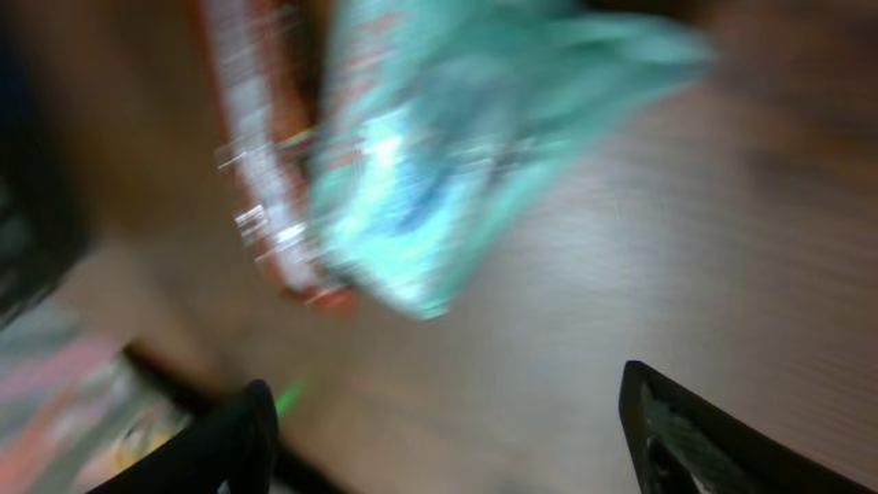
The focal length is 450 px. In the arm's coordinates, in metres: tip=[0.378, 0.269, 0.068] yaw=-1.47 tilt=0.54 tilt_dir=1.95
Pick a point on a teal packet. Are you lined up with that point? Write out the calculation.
Teal packet: at (480, 88)
Spot straight below the gripper: (551, 240)
Error right in the image ≈ -0.011 m
Error up in the image ≈ 0.057 m
Image right, in the arm's axes = (cos(yaw), sin(yaw)) = (cos(-1.47), sin(-1.47)) = (0.101, -0.995)
Image up, in the arm's axes = (-sin(yaw), cos(yaw)) = (0.995, 0.101)
Move = error right * image right + error up * image up = -0.011 * (0.101, -0.995) + 0.057 * (0.995, 0.101) = (0.056, 0.017) m
Goal = tip + move = (0.378, 0.269) + (0.056, 0.017) = (0.434, 0.286) m
Length of the move = sqrt(0.056^2 + 0.017^2) = 0.059 m
Lined up (within 0.02 m)? 0.059 >= 0.02, so no
